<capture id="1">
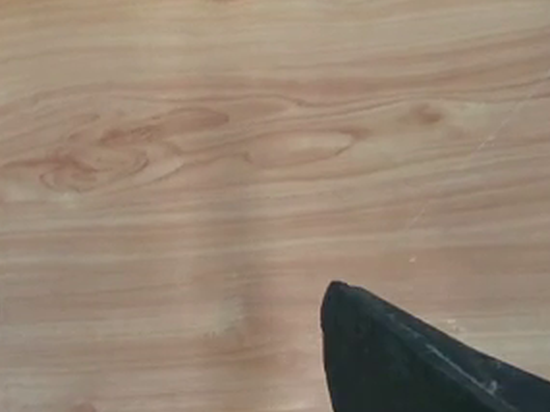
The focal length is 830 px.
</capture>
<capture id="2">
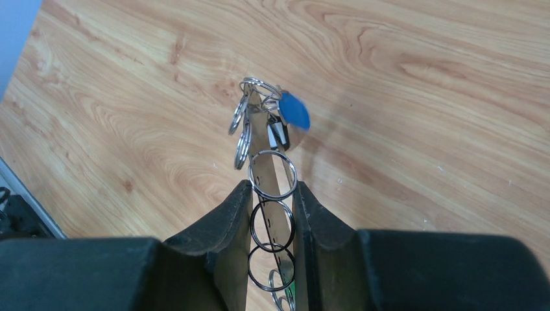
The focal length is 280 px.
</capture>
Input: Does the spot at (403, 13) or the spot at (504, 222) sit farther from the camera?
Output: The spot at (403, 13).
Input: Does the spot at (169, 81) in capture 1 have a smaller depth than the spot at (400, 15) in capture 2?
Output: Nope.
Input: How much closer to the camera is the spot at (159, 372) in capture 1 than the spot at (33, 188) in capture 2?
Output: 0.076 m.
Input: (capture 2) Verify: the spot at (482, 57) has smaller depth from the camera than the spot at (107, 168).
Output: Yep.
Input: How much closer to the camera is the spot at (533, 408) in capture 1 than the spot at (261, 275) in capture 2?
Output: 0.158 m.
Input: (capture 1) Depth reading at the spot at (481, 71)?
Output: Around 0.361 m.
